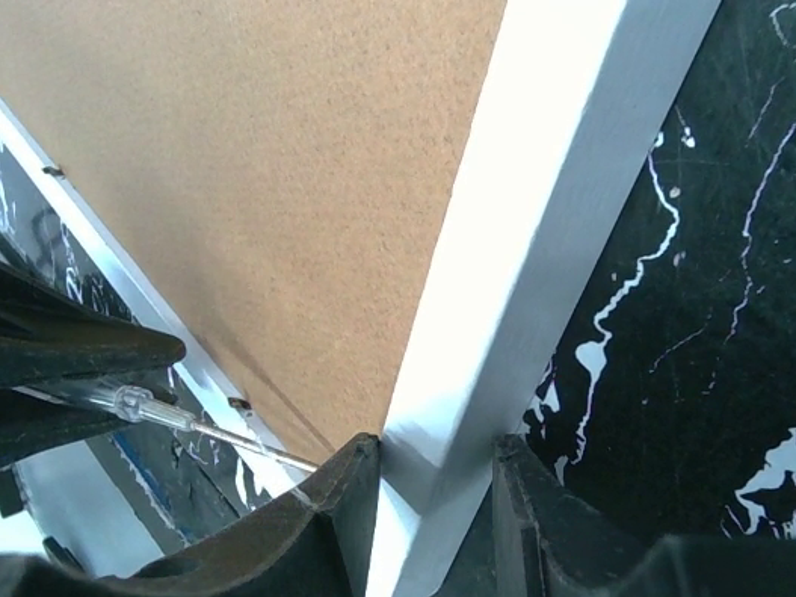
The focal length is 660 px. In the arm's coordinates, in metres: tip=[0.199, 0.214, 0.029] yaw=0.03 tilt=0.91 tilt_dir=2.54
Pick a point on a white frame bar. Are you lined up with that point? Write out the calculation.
White frame bar: at (591, 56)
Going straight down, the gripper lands at: (431, 447)
Error right in the image: about 0.039 m
Error up in the image: about 0.079 m
Image right, in the arm's axes = (cos(yaw), sin(yaw)) = (cos(0.03), sin(0.03)) = (1.000, 0.030)
Image up, in the arm's axes = (-sin(yaw), cos(yaw)) = (-0.030, 1.000)
Move = error right * image right + error up * image up = 0.039 * (1.000, 0.030) + 0.079 * (-0.030, 1.000) = (0.037, 0.080) m
New position = tip + move = (0.199, 0.214) + (0.037, 0.080) = (0.236, 0.294) m
Length of the move = sqrt(0.037^2 + 0.080^2) = 0.088 m
Lined up (within 0.02 m)? 0.088 >= 0.02, so no
